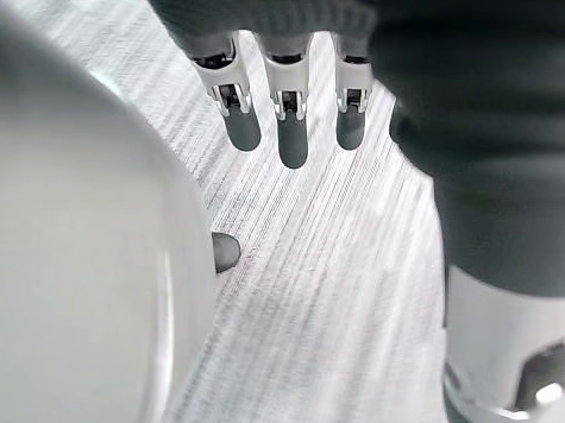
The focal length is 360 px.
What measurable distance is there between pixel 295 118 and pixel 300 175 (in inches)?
18.68

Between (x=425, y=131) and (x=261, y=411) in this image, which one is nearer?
(x=425, y=131)

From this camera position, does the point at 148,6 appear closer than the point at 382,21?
No

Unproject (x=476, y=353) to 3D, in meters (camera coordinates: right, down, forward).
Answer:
(0.041, 0.030, 0.072)

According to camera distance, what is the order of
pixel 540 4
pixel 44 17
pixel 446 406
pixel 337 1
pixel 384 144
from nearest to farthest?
pixel 540 4
pixel 337 1
pixel 446 406
pixel 44 17
pixel 384 144

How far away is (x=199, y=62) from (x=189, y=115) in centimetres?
48.0

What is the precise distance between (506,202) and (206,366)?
53.7cm

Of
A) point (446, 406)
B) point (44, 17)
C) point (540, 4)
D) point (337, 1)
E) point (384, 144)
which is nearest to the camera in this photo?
point (540, 4)

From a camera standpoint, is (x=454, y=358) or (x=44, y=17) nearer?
(x=454, y=358)

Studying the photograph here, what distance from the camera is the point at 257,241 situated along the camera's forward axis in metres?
0.58

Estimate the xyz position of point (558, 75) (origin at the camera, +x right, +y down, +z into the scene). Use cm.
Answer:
(3.7, -1.8, 4.5)

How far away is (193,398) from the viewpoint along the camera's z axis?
51.0 centimetres

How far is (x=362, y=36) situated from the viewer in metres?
0.08

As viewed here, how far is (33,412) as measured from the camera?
122 millimetres

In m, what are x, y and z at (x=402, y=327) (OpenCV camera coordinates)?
(0.231, 0.221, 0.670)

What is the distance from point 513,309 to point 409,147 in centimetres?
3.6

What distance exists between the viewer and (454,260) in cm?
7.2

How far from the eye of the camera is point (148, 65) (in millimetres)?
564

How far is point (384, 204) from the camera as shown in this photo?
69.9 cm

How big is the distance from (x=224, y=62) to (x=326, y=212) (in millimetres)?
534

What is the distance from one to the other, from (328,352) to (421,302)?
231mm

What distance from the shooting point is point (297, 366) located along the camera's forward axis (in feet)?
1.89

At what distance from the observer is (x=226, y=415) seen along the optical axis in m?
0.52
